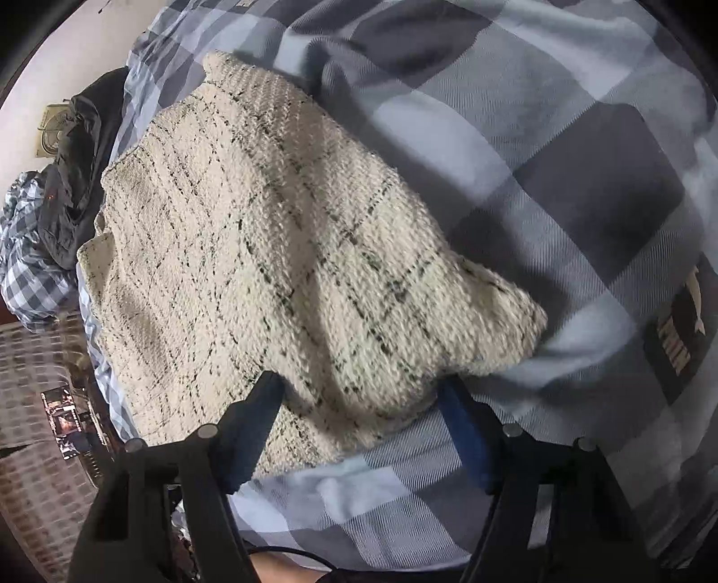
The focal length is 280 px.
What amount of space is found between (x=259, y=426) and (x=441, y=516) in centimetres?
9.6

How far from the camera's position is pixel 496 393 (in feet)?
0.287

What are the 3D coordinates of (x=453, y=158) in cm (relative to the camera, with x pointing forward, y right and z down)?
(8.7, 3.4, -5.3)

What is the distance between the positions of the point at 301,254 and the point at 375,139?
56 mm

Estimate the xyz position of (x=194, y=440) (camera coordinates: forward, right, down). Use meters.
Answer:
(0.064, -0.049, 0.040)

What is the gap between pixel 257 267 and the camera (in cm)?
10.4

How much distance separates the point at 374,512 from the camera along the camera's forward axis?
0.375ft

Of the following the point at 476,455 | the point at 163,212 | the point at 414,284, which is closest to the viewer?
the point at 476,455

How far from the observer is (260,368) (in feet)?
0.360

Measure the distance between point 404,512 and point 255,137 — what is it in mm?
192

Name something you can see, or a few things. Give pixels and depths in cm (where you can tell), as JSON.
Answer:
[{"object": "dark jacket", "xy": [76, 170]}, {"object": "checked cloth", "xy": [27, 265]}, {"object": "bedspread", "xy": [561, 179], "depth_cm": 6.8}]

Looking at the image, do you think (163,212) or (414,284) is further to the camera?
(163,212)

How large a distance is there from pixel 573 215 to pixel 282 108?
0.132 m

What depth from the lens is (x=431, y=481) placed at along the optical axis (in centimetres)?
10.1

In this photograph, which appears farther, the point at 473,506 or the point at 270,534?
the point at 270,534

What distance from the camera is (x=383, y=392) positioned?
9.3 cm

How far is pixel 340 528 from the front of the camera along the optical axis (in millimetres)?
125

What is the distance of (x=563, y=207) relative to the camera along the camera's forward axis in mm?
69
